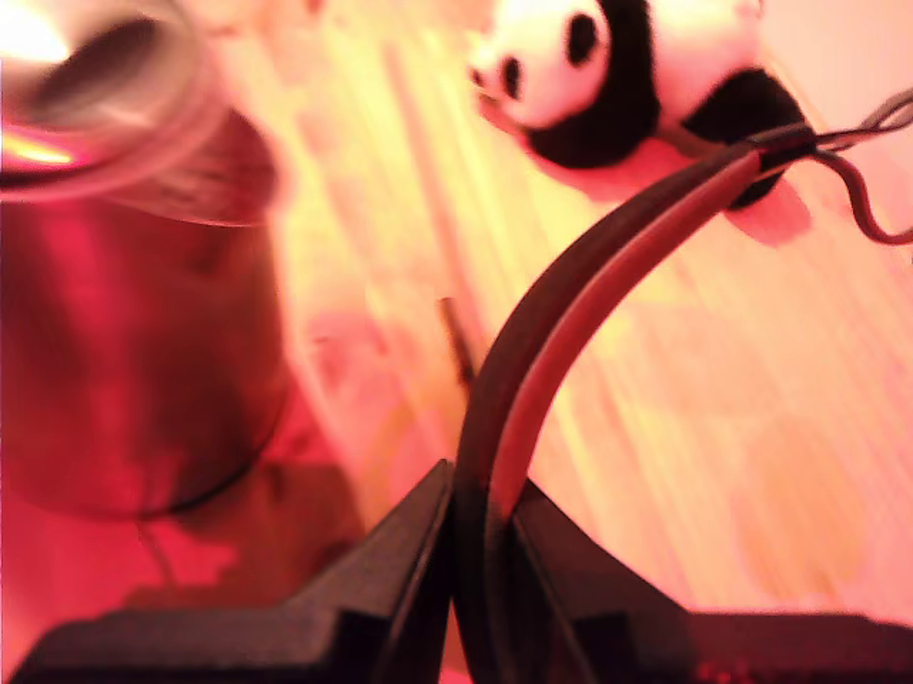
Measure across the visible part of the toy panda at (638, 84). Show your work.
Physical span ≈ 15.4 cm
Edge pixels: (475, 84), (779, 84)
Apparent span = 779 − 475 = 304 px
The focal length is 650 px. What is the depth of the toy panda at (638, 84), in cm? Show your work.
Distance from the camera = focal length × physical span / apparent span = 650 × 15.4 / 304 = 32.9 cm
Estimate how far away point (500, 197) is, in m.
0.32
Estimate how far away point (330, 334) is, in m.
0.40
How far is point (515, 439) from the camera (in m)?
0.10
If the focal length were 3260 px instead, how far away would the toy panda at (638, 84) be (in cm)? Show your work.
Distance from the camera = focal length × physical span / apparent span = 3260 × 15.4 / 304 = 165.1 cm
